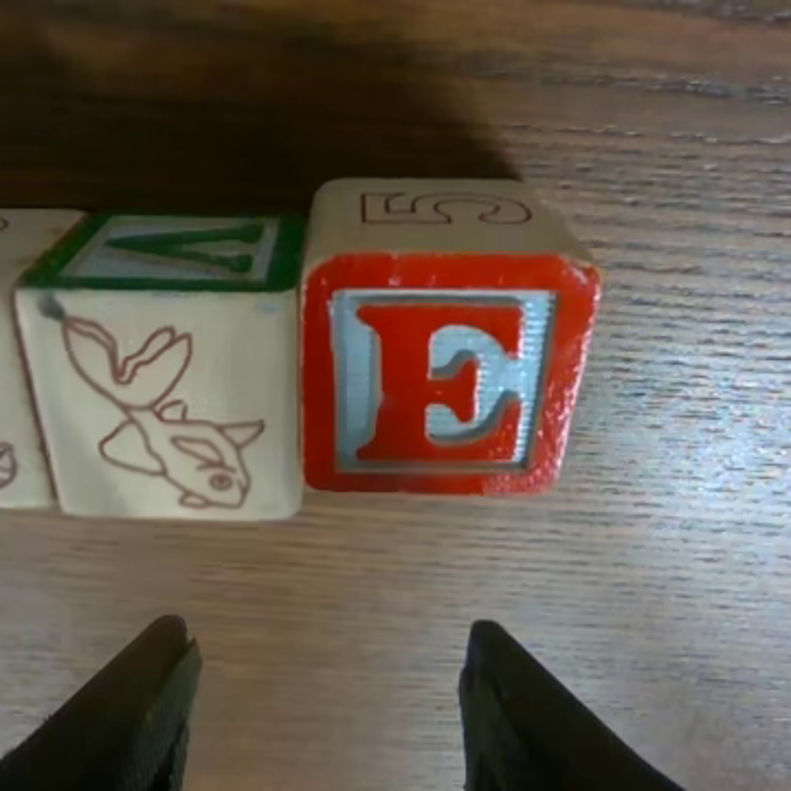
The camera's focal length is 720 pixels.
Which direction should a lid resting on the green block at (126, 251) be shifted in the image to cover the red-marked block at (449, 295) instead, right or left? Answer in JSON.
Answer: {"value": "right"}
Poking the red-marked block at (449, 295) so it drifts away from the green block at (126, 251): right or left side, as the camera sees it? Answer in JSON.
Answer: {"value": "left"}
